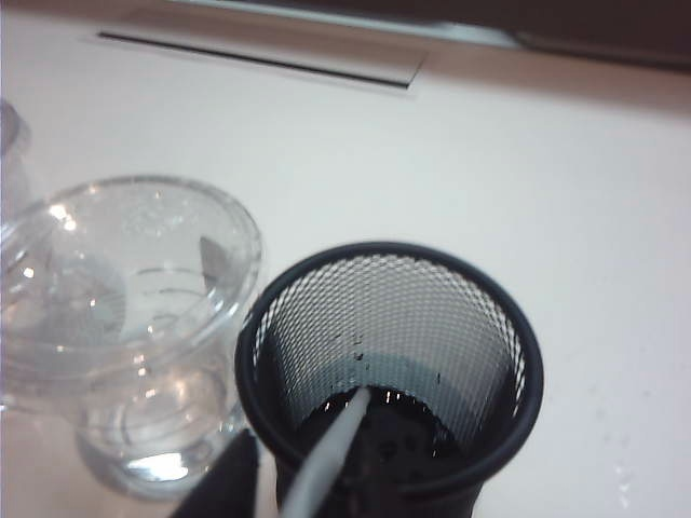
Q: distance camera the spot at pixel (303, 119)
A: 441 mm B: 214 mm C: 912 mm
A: A
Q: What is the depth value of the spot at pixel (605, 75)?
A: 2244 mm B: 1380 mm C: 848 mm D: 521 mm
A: D
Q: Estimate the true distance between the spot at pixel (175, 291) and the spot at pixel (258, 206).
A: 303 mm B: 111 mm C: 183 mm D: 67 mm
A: C
